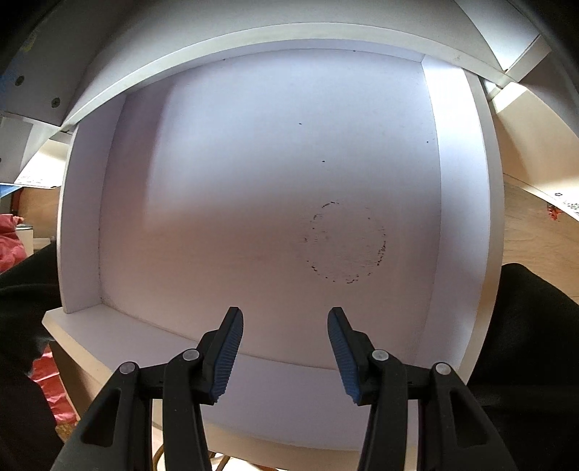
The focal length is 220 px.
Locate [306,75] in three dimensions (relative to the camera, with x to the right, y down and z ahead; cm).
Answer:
(2.4, -17.4, 17.0)

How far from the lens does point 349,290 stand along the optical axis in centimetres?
18.3

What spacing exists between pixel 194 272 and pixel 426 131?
0.873 feet

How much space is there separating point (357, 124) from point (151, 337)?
1.003ft

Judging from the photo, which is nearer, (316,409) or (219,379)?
(219,379)

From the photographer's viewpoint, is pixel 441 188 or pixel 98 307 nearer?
pixel 441 188

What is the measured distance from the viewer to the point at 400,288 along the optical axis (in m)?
0.17

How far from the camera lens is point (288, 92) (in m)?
0.18

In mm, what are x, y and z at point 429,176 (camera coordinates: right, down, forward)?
(131, -66, 160)

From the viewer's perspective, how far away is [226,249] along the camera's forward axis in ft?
0.66

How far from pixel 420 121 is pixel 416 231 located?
4.25 inches

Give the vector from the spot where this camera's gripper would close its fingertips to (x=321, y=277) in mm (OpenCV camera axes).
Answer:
(32, -14, 58)

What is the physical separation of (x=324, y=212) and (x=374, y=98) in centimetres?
12.5

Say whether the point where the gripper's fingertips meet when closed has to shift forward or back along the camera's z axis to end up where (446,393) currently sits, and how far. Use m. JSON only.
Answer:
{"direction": "back", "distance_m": 0.082}

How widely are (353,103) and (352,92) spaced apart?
0.043ft

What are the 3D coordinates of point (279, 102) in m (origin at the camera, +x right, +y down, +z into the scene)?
(-0.003, -0.141, 0.178)

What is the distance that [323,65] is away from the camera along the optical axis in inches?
6.52

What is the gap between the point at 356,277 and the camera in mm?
181

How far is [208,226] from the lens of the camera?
20.2 cm

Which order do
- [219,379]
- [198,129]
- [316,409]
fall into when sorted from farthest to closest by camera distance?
[198,129] > [316,409] > [219,379]

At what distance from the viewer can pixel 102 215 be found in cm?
23.5

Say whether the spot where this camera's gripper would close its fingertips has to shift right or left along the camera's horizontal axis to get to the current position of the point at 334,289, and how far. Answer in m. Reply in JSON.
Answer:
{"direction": "right", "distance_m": 0.043}

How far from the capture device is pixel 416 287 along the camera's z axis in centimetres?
17.1

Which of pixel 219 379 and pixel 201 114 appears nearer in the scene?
pixel 219 379

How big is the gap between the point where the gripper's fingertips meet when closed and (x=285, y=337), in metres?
0.08

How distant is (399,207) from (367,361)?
14.2cm

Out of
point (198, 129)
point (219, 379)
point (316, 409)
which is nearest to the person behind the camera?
point (219, 379)
